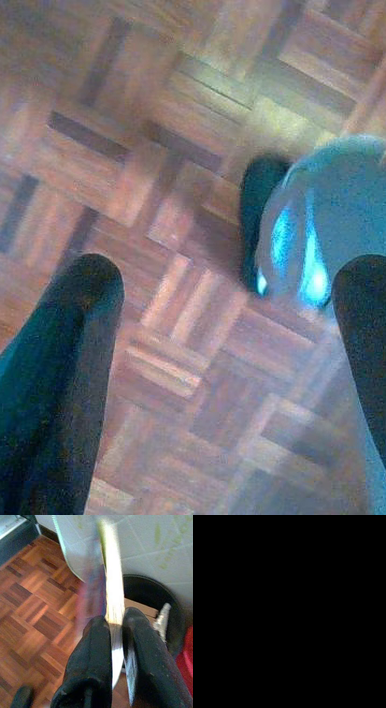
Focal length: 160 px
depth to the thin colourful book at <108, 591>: 93 mm
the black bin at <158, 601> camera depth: 489 mm
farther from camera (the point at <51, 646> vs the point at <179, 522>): the point at <51, 646>
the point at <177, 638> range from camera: 414 mm
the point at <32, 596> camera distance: 831 mm
